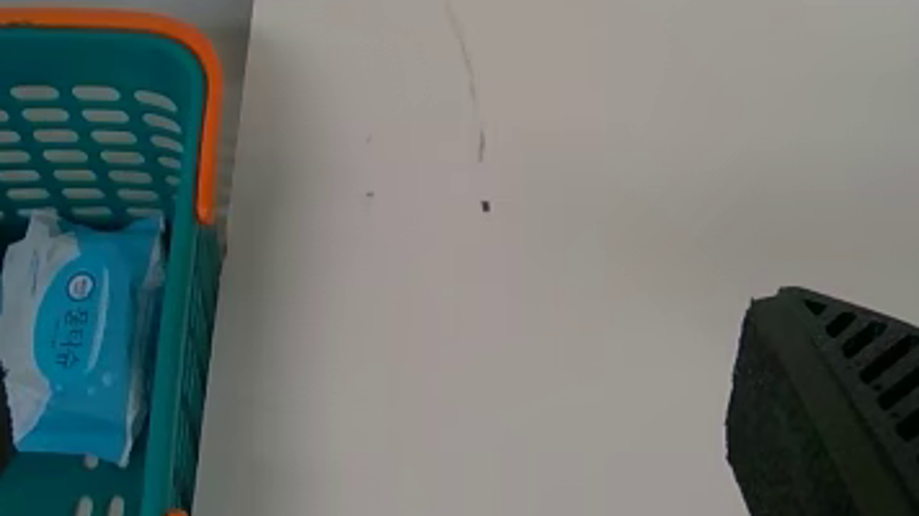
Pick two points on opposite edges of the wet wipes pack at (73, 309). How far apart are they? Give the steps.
Real size: about 13.2 cm
Opposite edges: (58, 451), (83, 228)
Size in pixels = sqrt((83 - 58)^2 + (451 - 228)^2) = 224 px
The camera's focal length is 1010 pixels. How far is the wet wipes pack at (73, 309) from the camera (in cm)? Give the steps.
Depth = focal length * real size / size in pixels = 1010 * 13.2 / 224 = 59.5 cm
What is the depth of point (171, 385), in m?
0.40
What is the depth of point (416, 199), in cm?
50.4
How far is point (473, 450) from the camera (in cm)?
44.7
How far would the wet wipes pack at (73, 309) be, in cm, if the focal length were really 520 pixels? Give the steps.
Depth = focal length * real size / size in pixels = 520 * 13.2 / 224 = 30.6 cm
